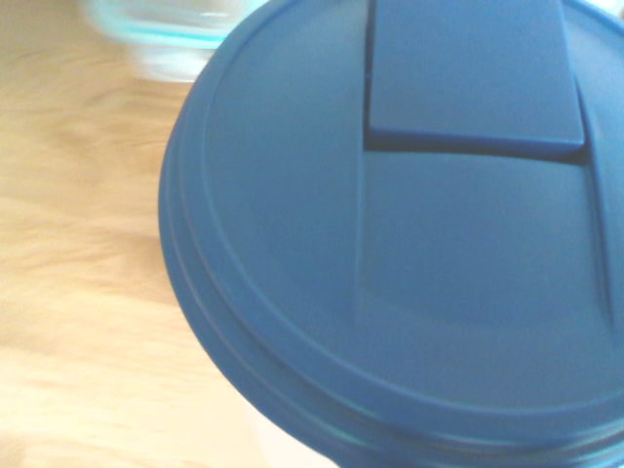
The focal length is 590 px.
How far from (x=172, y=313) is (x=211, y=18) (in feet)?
0.726

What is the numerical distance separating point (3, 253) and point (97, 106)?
0.441 ft

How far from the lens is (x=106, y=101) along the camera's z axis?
1.570 ft

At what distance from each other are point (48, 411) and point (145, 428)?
0.066m

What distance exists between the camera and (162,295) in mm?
441

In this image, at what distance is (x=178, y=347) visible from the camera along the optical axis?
43.1 centimetres

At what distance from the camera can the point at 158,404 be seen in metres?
0.415

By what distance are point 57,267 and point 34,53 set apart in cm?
18.3

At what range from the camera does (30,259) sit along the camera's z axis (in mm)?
435

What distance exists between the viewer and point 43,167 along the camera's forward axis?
18.00 inches

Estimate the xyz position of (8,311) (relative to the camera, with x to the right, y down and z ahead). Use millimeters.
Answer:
(-216, 59, 422)

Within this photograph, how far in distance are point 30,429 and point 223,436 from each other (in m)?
0.127

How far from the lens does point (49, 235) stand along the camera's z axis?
442 millimetres

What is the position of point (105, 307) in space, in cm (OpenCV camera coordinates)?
(-15.1, 5.8, 43.3)

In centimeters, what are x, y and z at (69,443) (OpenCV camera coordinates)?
(-16.2, 14.3, 39.8)

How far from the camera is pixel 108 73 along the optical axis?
0.486 meters

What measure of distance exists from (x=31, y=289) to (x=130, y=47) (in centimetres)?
20.9

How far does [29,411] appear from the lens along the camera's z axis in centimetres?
40.1
